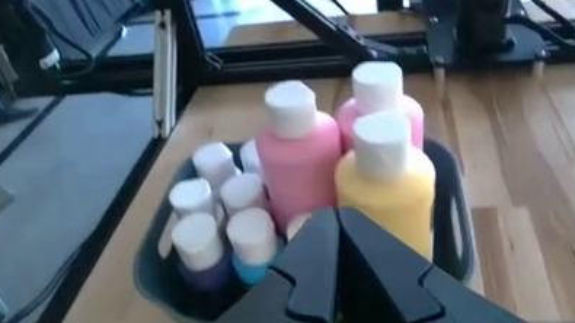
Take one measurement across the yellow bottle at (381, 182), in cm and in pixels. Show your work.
Real span ≈ 4.8 cm
Edge pixels: (335, 180), (434, 185)
Span in pixels = √((434 - 335)² + (185 - 180)²) = 99 px
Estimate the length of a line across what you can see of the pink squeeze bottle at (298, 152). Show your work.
Real span ≈ 4.6 cm
Edge pixels: (259, 161), (339, 144)
Span in pixels = √((339 - 259)² + (161 - 144)²) = 82 px
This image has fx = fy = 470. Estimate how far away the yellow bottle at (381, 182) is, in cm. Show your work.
Distance = focal length × real span / span in pixels = 470 × 4.8 / 99 = 22.8 cm
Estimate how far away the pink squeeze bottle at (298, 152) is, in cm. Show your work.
Distance = focal length × real span / span in pixels = 470 × 4.6 / 82 = 26.4 cm
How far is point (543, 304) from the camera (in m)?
0.312
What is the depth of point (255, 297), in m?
0.064
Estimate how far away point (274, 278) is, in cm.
7.0
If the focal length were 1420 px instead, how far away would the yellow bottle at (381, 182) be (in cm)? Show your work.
Distance = focal length × real span / span in pixels = 1420 × 4.8 / 99 = 68.8 cm
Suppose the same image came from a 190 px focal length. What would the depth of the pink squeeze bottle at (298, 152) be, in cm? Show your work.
Distance = focal length × real span / span in pixels = 190 × 4.6 / 82 = 10.7 cm
